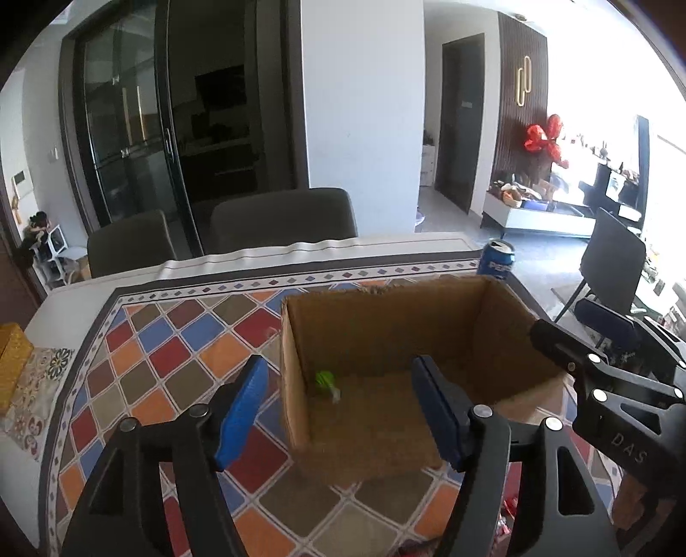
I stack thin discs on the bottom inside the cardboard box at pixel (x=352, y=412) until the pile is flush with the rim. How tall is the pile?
6 inches.
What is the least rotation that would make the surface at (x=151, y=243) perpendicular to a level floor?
25 deg.
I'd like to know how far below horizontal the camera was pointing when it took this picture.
37 deg.
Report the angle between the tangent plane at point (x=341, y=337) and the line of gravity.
2 deg.
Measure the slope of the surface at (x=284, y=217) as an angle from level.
63 deg.
